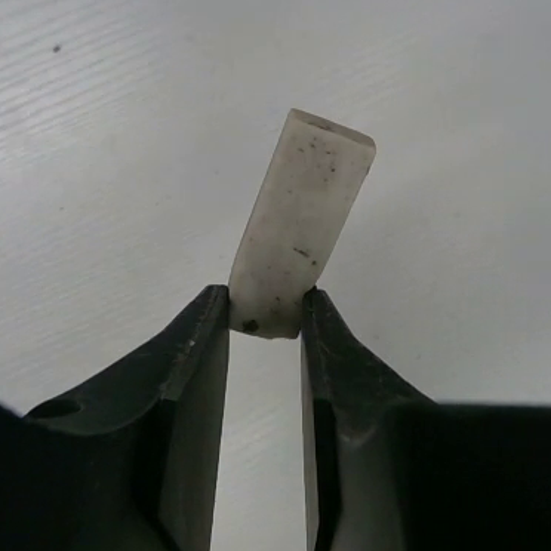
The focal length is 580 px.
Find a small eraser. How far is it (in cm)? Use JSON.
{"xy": [322, 159], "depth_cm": 12.5}
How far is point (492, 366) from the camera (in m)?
0.290
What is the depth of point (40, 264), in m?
0.251
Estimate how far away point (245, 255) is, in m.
0.132
